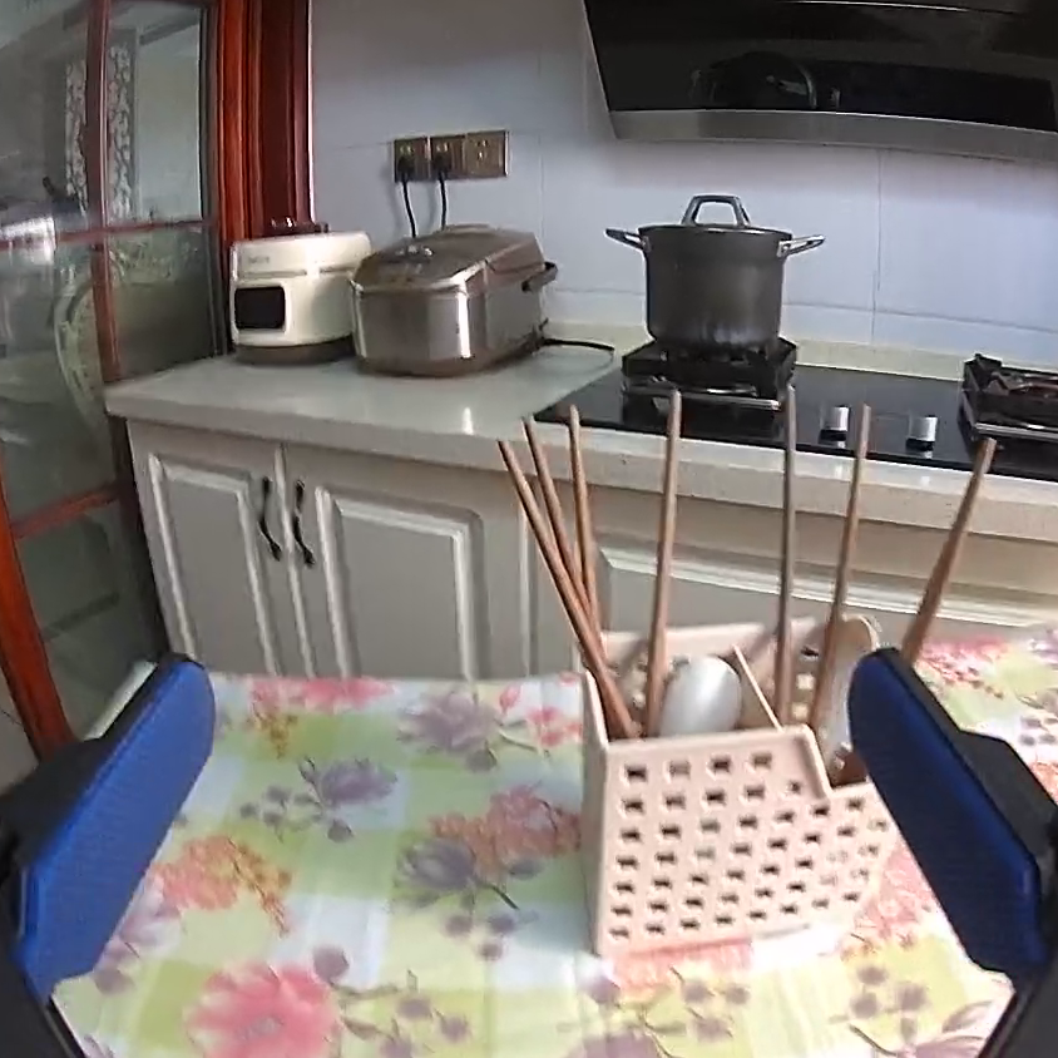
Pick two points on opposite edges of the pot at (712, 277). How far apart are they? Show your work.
Physical size: about 25.1 cm
Edge pixels: (609, 228), (782, 308)
Size in pixels = sqrt((782 - 609)^2 + (308 - 228)^2) = 191 px
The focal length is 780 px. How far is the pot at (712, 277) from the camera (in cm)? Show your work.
Distance = focal length * physical size / size in pixels = 780 * 25.1 / 191 = 102.5 cm
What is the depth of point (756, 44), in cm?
99.9
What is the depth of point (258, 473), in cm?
107.8
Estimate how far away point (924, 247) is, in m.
1.123
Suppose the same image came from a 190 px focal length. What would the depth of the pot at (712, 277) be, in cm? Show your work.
Distance = focal length * physical size / size in pixels = 190 * 25.1 / 191 = 25.0 cm
